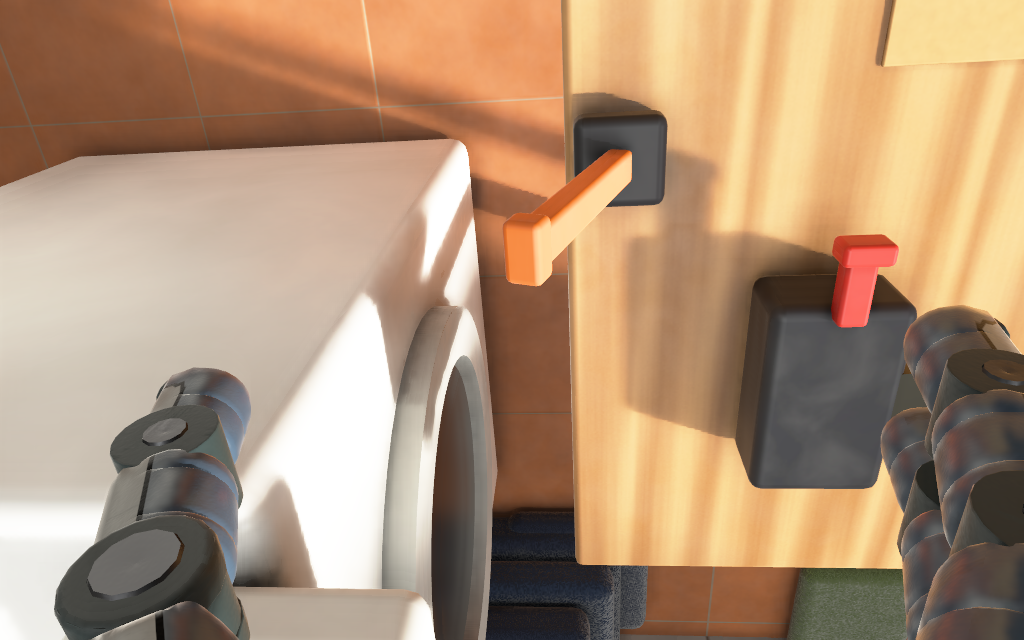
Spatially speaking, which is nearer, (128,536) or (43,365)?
(128,536)

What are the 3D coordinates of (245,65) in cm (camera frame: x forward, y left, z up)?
(104.9, 42.0, 40.1)

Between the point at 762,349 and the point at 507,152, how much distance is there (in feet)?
2.533

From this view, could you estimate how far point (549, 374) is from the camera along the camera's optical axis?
127.5 cm

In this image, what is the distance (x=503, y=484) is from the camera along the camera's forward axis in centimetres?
141.1

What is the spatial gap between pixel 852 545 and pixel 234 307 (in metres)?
0.515

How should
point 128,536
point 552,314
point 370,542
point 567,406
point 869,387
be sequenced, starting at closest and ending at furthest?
point 128,536
point 869,387
point 370,542
point 552,314
point 567,406

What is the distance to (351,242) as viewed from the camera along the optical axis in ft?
2.157

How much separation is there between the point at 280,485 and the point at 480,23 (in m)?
0.828

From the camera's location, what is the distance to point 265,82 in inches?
41.69

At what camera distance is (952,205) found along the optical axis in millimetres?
378

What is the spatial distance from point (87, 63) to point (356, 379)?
92.0cm

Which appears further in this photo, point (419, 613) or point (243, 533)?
point (243, 533)

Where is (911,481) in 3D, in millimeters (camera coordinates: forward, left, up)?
(102, -61, -25)

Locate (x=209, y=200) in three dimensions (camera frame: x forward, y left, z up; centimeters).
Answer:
(82.5, 37.5, 14.8)

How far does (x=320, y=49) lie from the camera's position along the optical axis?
40.54 inches

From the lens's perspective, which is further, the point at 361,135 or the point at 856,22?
the point at 361,135

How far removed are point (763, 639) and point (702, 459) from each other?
1352 mm

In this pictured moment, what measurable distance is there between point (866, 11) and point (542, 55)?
73.0 centimetres

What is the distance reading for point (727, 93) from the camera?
1.177ft

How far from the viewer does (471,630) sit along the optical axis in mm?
884

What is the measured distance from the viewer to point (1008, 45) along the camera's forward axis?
0.336m

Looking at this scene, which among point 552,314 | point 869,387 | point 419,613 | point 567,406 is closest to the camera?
point 419,613
